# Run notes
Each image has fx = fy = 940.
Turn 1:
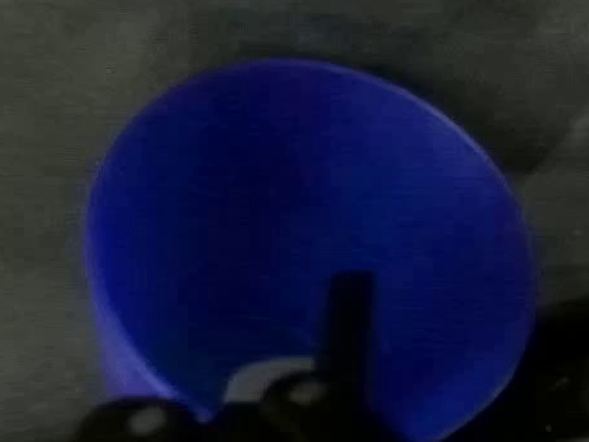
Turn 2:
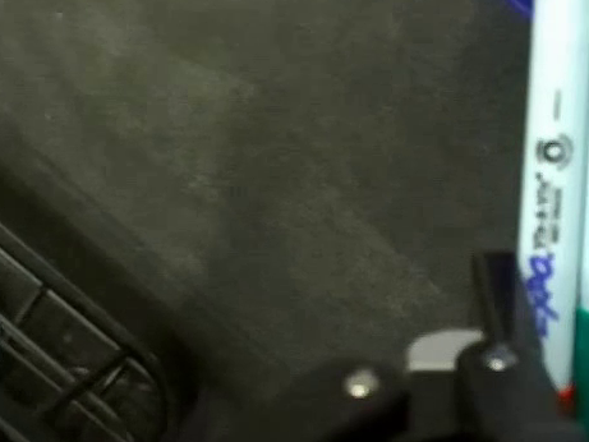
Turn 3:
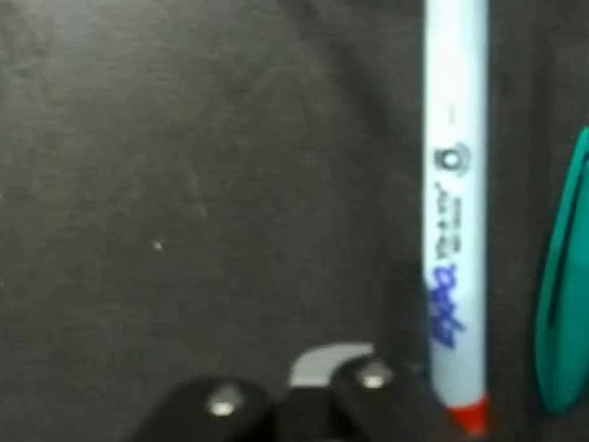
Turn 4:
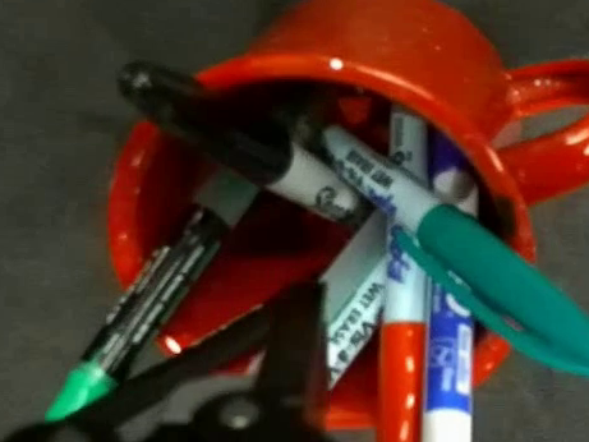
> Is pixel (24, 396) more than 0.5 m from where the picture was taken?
no
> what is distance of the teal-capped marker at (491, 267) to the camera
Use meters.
0.165 m
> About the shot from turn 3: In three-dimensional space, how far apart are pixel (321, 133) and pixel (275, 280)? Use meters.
0.033 m
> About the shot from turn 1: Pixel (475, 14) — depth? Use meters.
0.180 m
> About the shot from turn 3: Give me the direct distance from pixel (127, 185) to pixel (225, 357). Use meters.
0.042 m
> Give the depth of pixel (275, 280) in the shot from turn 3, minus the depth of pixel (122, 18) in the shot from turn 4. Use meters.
-0.077 m
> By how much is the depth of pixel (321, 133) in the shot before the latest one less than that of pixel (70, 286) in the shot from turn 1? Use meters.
0.062 m
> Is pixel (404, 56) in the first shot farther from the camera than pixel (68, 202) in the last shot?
no
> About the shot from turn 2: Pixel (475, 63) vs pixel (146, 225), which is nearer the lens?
pixel (475, 63)
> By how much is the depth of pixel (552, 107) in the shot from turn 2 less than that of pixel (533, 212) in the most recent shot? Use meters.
0.120 m
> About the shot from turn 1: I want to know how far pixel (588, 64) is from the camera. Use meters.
0.189 m
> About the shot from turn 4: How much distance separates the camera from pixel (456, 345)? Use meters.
0.176 m
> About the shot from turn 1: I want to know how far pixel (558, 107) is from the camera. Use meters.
0.198 m
